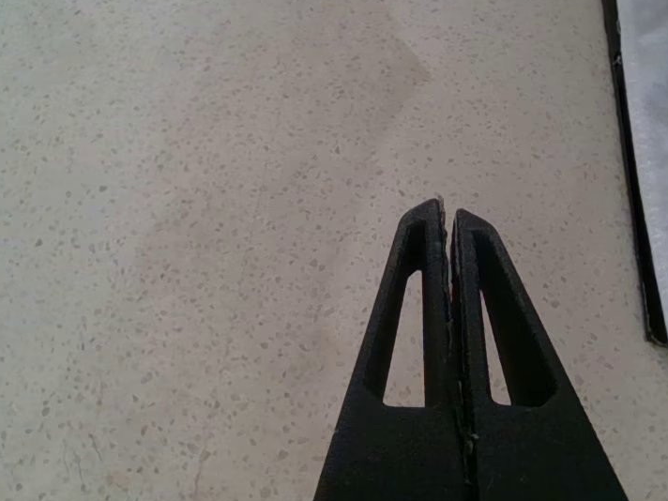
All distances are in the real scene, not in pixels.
A straight line from pixel x=500, y=116 to pixel x=195, y=171 would be 18.9 cm long.
Pixel x=500, y=116 appears at a camera distance of 37.8 cm.
Pixel x=663, y=485 appears at a camera distance of 26.7 cm.
From the lens, pixel x=235, y=38 is about 41.7 cm away.
Of pixel x=227, y=351 and pixel x=164, y=60, the more distant from the viewpoint is pixel x=164, y=60.
Comparing pixel x=195, y=171 with pixel x=234, y=421, the nearer to the camera is pixel x=234, y=421.
